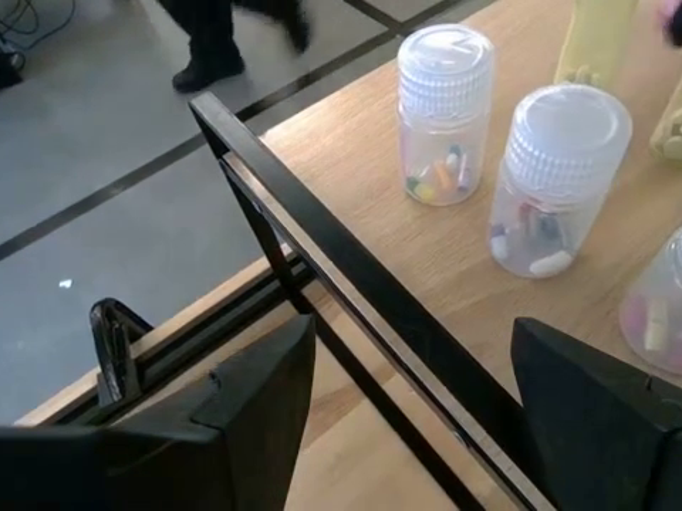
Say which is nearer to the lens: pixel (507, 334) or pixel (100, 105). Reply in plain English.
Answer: In the depth comparison of pixel (507, 334) and pixel (100, 105), the closer one is pixel (507, 334).
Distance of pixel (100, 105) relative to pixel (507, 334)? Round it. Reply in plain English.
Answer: Measured point to point, pixel (507, 334) and pixel (100, 105) are 2.1 meters apart.
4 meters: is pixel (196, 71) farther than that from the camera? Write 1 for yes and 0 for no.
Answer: 0
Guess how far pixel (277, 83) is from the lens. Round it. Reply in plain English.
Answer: Measured from the camera, pixel (277, 83) is 1.8 meters away.
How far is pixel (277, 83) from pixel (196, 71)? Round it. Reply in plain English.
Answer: Measured point to point, pixel (277, 83) and pixel (196, 71) are 0.3 meters apart.
